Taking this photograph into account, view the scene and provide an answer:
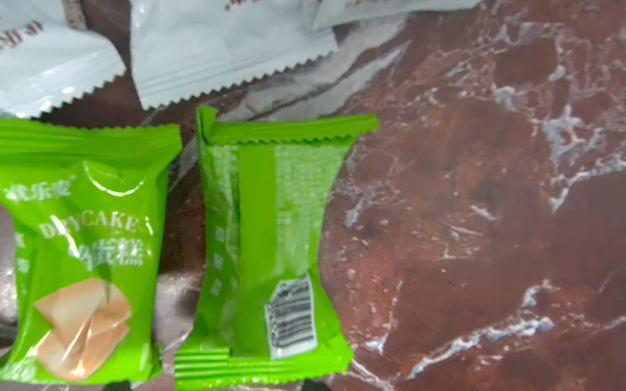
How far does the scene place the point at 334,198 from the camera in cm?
14.1

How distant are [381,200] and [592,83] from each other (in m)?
0.08

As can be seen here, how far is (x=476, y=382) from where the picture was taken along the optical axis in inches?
7.18

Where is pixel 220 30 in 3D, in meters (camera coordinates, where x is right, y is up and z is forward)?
(-0.025, 0.041, 0.104)

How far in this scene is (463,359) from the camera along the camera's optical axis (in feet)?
0.58

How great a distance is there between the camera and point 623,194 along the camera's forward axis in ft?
0.58

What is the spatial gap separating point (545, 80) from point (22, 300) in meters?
0.17

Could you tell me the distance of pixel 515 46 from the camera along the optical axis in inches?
5.76

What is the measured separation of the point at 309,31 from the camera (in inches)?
4.40

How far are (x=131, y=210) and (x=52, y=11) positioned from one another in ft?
0.17

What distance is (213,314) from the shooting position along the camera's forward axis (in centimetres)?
12.1

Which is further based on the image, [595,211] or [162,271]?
[595,211]

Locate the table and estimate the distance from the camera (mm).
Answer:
(557,190), 168 mm

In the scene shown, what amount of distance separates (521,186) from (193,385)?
0.13 meters

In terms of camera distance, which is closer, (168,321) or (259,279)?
(259,279)

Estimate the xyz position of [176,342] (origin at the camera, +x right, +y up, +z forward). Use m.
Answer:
(-0.047, -0.047, 0.137)

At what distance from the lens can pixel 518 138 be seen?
156 millimetres

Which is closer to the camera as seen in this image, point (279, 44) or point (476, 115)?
point (279, 44)
